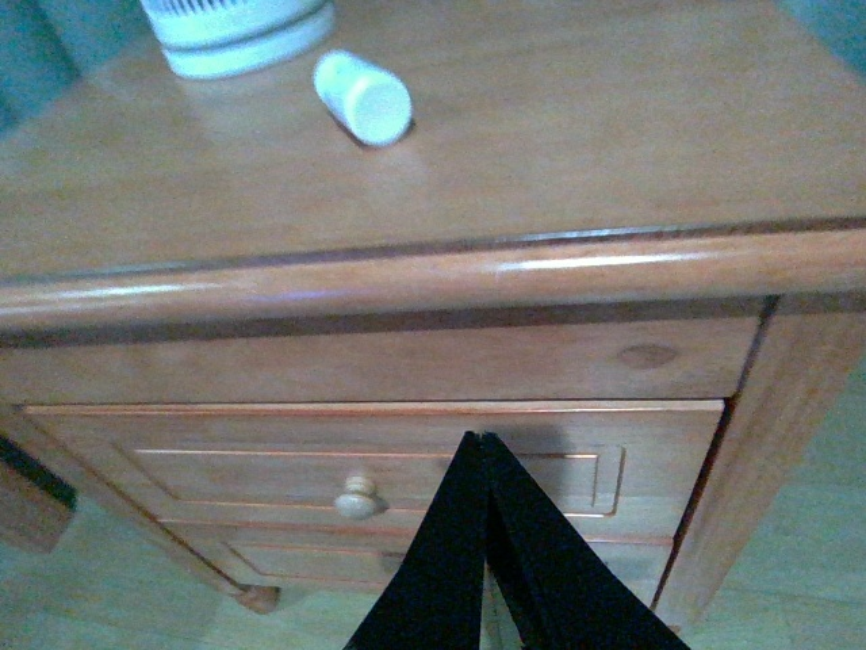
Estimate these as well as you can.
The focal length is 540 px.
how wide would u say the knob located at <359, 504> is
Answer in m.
Around 0.023 meters across.

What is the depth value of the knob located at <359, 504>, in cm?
Close to 29.8 centimeters.

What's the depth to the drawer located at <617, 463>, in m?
The depth is 0.260 meters.

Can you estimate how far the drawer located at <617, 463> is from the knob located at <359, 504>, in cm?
About 13.9 centimeters apart.

